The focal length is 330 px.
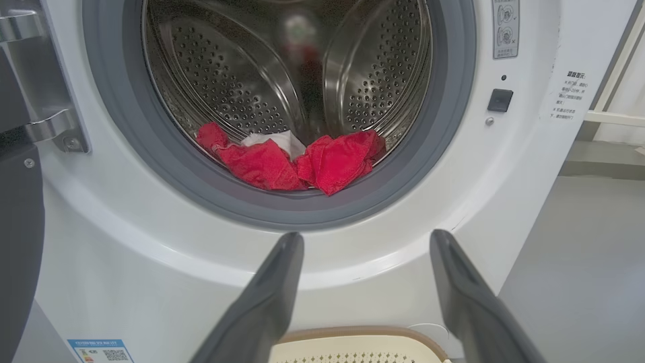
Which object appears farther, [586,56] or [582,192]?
[582,192]

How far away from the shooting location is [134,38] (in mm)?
308

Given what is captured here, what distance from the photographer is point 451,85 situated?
0.314 metres

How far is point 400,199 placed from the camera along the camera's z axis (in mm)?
380

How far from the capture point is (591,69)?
0.293 metres

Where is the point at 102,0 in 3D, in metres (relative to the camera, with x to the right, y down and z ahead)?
(-0.165, -0.136, 0.276)

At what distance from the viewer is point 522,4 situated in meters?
0.281

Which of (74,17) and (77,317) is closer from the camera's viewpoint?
(74,17)

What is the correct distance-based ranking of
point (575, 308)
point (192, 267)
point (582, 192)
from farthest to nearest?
1. point (582, 192)
2. point (575, 308)
3. point (192, 267)

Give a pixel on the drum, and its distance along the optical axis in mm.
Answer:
[238, 73], 654 mm

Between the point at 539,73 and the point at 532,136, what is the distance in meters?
0.063

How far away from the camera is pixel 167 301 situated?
16.06 inches

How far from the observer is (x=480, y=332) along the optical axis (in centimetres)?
6.4

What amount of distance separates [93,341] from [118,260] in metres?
0.158

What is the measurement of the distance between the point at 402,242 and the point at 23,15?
0.398 meters

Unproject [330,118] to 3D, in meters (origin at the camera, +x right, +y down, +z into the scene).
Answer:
(0.019, -0.123, 0.666)

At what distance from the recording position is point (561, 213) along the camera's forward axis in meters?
1.012

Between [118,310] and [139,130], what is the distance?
0.766 ft
